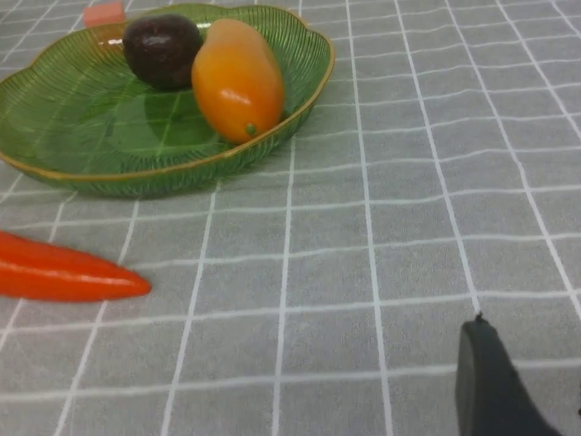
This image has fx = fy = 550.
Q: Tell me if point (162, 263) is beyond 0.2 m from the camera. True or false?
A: True
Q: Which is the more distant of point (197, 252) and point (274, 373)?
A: Point (197, 252)
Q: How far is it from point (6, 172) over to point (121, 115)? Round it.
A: 0.09 m
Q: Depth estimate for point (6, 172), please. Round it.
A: 0.41 m
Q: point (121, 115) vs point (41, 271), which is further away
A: Point (121, 115)
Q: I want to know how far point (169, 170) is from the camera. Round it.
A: 0.33 m
